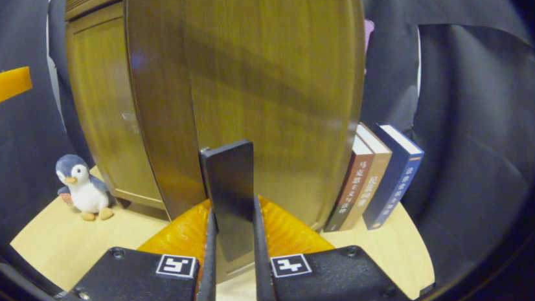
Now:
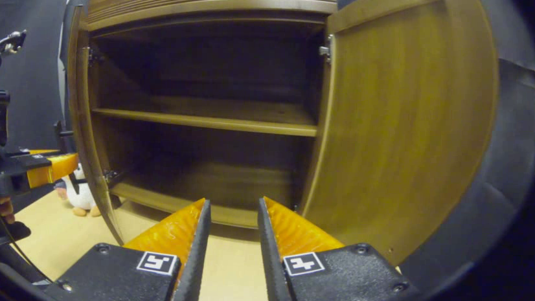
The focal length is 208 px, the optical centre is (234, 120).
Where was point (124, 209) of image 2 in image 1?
[132, 211]
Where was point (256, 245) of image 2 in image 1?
hidden
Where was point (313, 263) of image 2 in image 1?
on the gripper
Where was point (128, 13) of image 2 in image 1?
out of view
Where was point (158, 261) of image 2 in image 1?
on the gripper
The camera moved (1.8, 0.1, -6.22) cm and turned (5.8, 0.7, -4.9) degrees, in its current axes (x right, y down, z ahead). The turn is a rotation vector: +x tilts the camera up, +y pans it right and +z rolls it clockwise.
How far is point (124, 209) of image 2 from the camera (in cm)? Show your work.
Same point in image 1: (132, 211)
Lens distortion: too large to triangulate
Depth ≈ 57.5 cm
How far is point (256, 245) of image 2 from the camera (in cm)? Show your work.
Same point in image 1: hidden, so can't triangulate
Depth ≈ 48.2 cm
